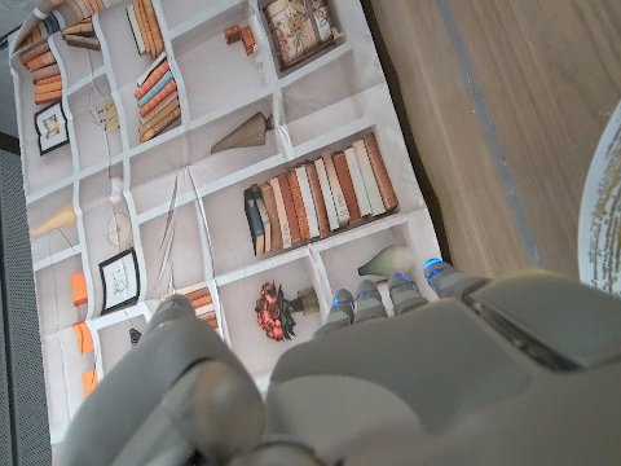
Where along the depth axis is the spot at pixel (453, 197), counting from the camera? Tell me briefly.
About 15.0 in from the camera.

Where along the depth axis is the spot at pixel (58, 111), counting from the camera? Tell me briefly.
About 26.0 in from the camera.

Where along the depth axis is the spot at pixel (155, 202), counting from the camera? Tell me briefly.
About 22.6 in from the camera.

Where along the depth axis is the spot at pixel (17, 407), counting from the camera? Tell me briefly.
About 37.3 in from the camera.

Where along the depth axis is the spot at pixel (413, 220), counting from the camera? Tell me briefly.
About 17.7 in from the camera.

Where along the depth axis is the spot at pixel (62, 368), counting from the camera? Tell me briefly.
About 22.0 in from the camera.

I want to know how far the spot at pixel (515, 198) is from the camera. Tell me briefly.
Roughly 9.8 in from the viewpoint.

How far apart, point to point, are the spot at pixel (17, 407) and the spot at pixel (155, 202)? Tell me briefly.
Somewhere around 41.9 in.

